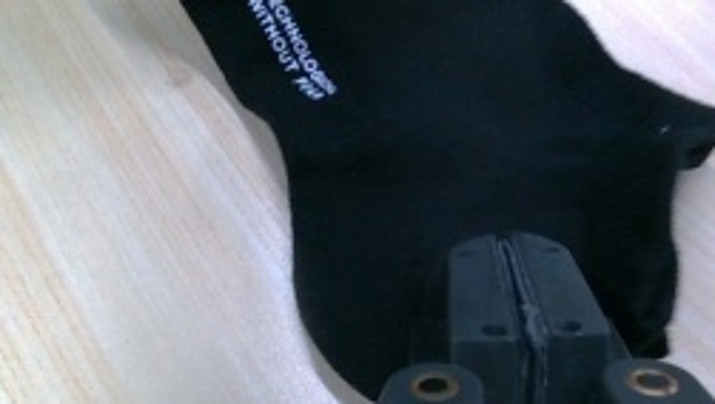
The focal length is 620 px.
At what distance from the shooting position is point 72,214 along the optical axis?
141 millimetres

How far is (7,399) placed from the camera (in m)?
0.12

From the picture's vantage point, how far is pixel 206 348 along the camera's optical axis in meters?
0.12

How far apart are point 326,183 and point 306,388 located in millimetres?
40

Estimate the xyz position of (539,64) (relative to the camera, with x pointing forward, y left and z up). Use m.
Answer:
(0.146, -0.044, 0.033)

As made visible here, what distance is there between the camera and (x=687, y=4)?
0.559 ft

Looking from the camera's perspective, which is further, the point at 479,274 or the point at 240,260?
the point at 240,260

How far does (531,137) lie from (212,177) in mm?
70

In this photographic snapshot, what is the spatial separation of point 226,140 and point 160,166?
15 mm

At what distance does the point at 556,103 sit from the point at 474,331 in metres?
0.08

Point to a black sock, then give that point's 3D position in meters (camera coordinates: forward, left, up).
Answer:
[460,123], at (0.134, -0.022, 0.017)

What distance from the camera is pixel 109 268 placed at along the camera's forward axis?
13.3 centimetres

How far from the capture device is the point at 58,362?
0.12 meters

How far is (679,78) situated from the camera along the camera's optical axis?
155mm

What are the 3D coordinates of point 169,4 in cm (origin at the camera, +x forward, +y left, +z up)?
(17.8, 4.9, 5.2)

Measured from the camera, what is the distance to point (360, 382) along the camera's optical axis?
0.10m

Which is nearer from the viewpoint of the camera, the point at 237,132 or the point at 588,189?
the point at 588,189

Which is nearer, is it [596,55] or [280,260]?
[280,260]
